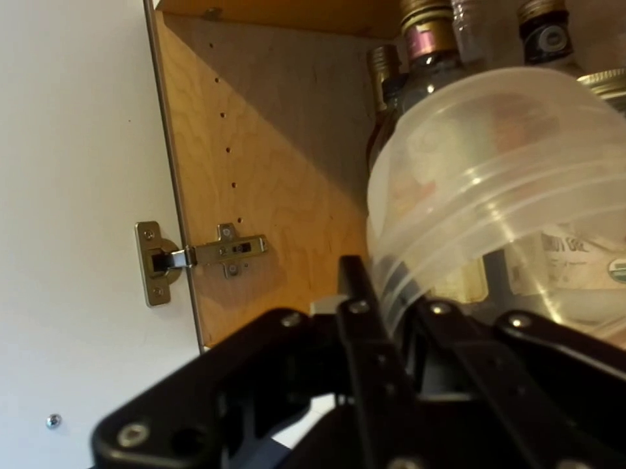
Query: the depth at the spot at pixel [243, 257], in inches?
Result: 16.1 in
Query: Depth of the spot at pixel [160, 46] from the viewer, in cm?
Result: 39.7 cm
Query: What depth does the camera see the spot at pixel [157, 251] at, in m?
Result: 0.367 m
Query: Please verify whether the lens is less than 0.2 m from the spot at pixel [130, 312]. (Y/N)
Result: N
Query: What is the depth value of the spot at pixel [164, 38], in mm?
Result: 400 mm
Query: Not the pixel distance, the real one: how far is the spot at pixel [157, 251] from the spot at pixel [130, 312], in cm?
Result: 5.1 cm
